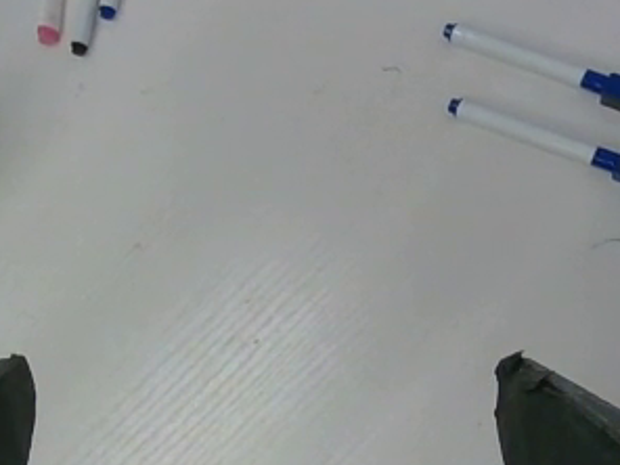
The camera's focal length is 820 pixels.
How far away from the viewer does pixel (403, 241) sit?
393 millimeters.

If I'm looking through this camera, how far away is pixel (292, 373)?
389 millimeters.

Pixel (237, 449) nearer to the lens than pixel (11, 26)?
Yep.

